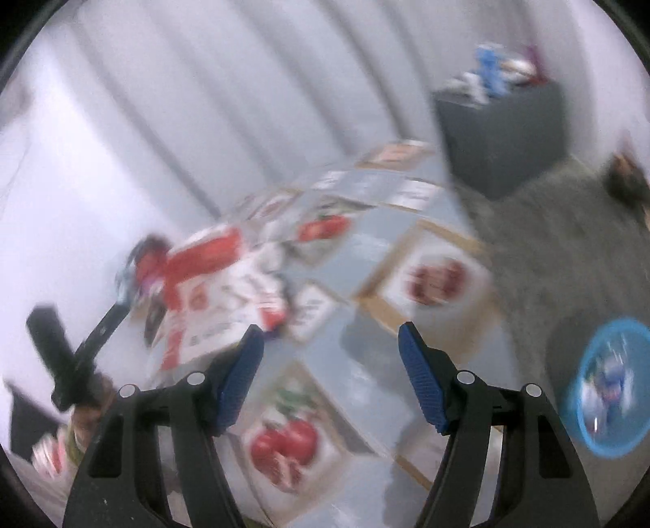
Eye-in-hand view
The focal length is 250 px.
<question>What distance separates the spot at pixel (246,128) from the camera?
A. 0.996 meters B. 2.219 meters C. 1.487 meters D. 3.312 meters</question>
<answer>A</answer>
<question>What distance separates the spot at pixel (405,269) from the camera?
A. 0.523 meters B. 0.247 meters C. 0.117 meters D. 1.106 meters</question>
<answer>B</answer>
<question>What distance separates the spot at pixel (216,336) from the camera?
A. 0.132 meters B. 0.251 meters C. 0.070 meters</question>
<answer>B</answer>
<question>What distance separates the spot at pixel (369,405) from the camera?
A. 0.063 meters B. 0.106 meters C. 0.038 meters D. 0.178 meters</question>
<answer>D</answer>
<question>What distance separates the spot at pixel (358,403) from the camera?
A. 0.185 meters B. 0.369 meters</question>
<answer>A</answer>
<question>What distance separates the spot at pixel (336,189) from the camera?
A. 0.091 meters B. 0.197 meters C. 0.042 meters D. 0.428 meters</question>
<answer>D</answer>
